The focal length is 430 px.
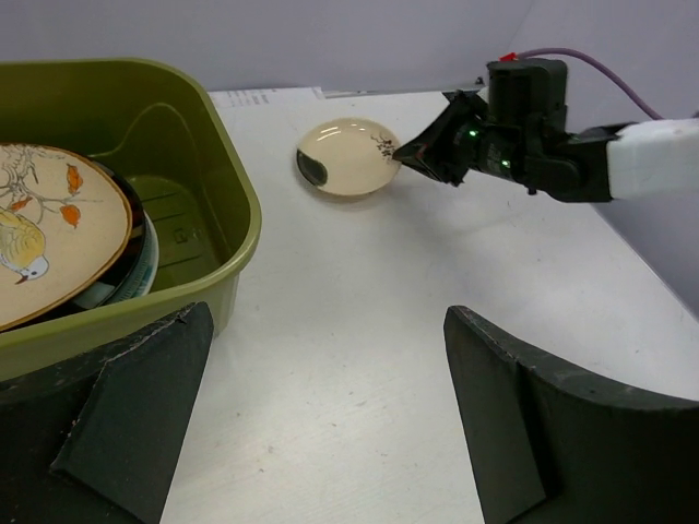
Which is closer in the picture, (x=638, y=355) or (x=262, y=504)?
(x=262, y=504)

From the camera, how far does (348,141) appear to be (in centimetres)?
66.5

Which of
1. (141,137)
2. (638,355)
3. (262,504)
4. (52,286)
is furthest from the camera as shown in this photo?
(638,355)

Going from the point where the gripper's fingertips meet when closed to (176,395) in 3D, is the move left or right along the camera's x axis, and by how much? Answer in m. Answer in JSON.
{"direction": "left", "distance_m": 0.041}

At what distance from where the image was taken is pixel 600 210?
2.550ft

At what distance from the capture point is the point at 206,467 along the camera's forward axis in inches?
14.91

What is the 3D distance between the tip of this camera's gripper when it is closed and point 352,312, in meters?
0.36

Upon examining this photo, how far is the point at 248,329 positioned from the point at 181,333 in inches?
13.56

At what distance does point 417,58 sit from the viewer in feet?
2.65

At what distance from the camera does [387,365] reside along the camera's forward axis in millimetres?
476

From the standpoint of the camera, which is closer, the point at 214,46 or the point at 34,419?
the point at 34,419

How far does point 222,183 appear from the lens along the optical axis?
15.94 inches

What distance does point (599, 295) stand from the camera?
61.7 cm

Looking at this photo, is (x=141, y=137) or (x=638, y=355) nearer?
(x=141, y=137)

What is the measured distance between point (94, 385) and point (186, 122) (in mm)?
414

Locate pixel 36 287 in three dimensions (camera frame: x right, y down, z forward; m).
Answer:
(-0.237, 0.017, 0.330)

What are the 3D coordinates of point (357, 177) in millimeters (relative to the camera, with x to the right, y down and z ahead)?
(24, -129, 622)

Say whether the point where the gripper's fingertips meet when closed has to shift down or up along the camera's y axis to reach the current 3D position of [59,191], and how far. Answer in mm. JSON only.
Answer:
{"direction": "up", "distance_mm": 85}

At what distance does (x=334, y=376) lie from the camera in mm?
455

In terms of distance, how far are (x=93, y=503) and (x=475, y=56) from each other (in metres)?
0.97

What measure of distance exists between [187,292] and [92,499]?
21.1 centimetres

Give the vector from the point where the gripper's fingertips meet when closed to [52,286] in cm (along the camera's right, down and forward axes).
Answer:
(-21.9, -0.1, 18.1)

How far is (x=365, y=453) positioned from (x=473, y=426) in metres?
0.33

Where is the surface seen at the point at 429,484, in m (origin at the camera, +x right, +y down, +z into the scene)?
(0.086, 0.212, 0.415)

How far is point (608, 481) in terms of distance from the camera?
60 millimetres

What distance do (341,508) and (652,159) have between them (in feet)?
1.31

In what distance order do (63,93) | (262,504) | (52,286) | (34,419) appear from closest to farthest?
(34,419) < (52,286) < (262,504) < (63,93)
